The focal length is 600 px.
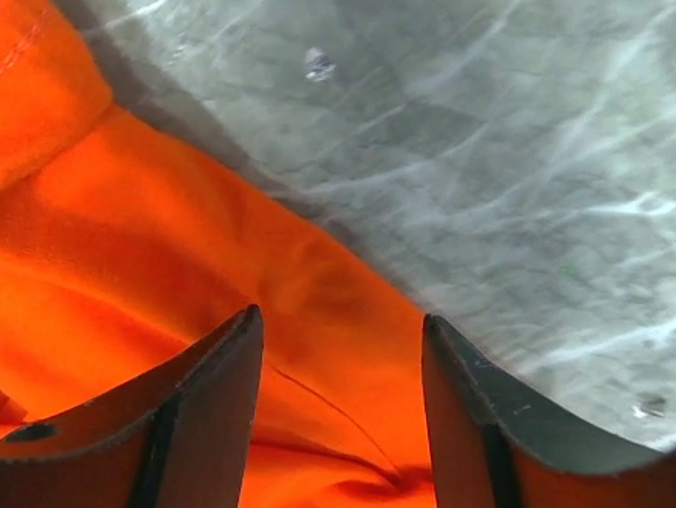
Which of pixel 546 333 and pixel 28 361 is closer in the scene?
pixel 28 361

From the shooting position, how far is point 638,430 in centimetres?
22.6

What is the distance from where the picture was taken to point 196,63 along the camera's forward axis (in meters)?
0.129

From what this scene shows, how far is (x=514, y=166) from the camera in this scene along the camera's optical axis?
0.152 meters

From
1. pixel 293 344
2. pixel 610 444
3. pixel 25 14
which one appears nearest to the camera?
pixel 610 444

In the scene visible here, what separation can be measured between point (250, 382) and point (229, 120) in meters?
0.060

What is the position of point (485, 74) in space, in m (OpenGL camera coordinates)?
(0.034, 0.041, -0.137)

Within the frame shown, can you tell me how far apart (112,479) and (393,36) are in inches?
4.06

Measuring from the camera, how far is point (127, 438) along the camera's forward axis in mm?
73

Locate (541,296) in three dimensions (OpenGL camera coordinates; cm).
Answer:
(6.2, -1.3, -18.0)

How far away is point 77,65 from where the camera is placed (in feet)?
0.348

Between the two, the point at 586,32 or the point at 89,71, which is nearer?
the point at 89,71

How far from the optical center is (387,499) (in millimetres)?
203

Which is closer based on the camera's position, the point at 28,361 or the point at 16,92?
the point at 16,92

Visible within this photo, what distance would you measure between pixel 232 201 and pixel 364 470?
107 millimetres

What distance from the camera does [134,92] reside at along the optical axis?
0.432 ft

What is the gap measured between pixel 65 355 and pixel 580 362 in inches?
6.18

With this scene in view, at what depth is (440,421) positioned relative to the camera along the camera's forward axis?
4.46 inches

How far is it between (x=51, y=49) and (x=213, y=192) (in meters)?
0.045

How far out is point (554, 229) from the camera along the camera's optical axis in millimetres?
165

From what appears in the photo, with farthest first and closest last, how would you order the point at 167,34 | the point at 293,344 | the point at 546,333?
1. the point at 546,333
2. the point at 293,344
3. the point at 167,34

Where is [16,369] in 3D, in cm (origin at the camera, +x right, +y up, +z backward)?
(-7.6, -2.7, -14.4)

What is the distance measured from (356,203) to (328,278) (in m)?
0.021
